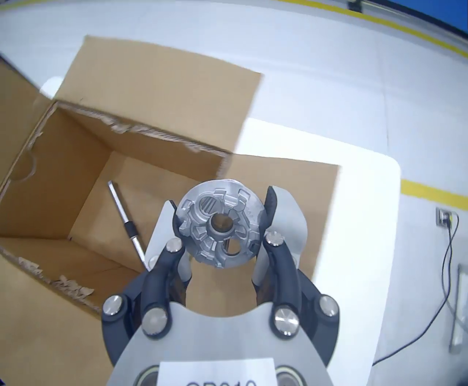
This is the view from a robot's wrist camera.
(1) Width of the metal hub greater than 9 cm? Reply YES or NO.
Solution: NO
